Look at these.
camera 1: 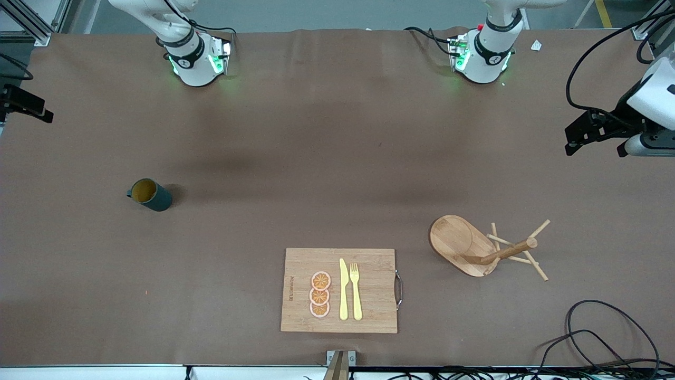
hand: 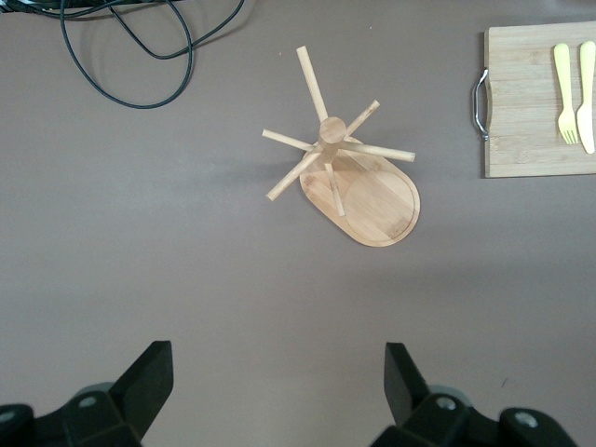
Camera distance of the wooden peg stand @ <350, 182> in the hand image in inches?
Looks like 23.8 in.

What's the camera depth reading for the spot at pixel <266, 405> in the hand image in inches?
25.6 in or so.

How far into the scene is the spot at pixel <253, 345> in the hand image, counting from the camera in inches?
About 25.3 in from the camera.

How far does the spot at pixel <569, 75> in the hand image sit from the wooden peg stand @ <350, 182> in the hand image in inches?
I'd say 15.1 in.

